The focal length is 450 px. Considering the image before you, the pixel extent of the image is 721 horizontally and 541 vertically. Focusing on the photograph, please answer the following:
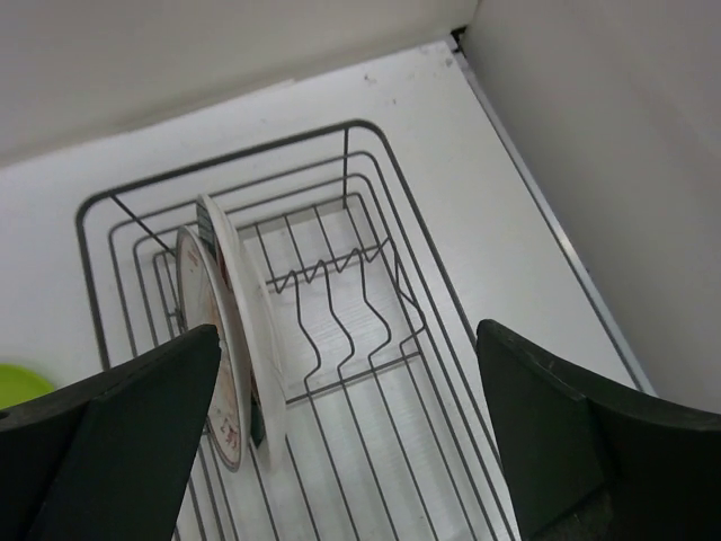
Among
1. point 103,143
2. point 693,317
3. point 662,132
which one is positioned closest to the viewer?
point 662,132

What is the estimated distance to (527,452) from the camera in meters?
0.103

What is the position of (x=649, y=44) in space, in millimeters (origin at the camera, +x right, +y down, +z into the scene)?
(227, -181, 348)

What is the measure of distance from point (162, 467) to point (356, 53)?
1.680ft

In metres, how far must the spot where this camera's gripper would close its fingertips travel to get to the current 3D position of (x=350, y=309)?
0.283

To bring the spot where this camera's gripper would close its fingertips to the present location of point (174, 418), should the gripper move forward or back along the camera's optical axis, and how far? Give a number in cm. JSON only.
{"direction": "back", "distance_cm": 3.7}

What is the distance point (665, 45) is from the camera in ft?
1.105

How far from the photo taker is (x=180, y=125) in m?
0.485

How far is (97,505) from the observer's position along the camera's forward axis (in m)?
0.081

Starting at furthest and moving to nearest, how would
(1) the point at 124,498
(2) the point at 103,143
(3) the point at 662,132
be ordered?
(2) the point at 103,143
(3) the point at 662,132
(1) the point at 124,498

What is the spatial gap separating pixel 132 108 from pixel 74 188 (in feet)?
0.335

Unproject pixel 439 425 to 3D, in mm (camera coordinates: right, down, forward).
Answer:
(70, 138, 405)

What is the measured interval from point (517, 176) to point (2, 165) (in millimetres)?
545

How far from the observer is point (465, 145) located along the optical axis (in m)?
0.496

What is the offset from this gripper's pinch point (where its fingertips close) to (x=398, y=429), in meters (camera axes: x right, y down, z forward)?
(0.037, 0.122, 0.252)

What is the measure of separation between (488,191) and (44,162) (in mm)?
473

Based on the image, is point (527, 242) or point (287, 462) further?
point (527, 242)

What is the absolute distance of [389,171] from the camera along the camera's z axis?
1.578ft

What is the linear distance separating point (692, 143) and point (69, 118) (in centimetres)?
56.3

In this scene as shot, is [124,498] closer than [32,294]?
Yes

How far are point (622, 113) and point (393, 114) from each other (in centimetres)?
22.8

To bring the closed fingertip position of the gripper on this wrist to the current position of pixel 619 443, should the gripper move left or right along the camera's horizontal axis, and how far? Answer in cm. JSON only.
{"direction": "right", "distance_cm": 4.4}

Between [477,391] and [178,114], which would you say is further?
[178,114]

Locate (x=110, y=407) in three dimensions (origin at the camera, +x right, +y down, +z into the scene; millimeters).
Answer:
(-49, 26, 85)

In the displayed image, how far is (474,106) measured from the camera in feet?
1.679

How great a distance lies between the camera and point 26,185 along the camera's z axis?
1.493 feet

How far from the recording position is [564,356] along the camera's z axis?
1.421ft
